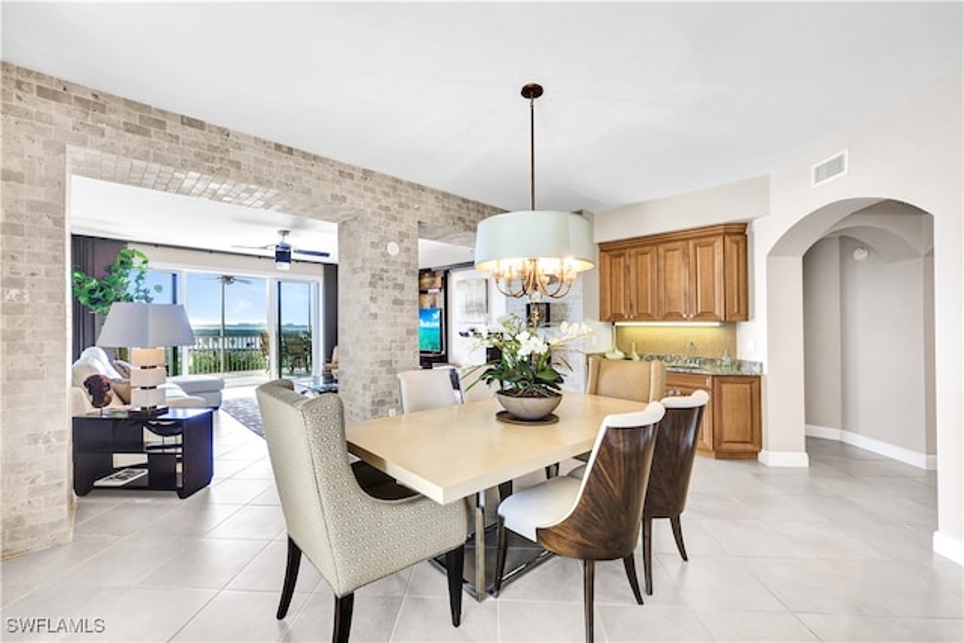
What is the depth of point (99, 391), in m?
3.240
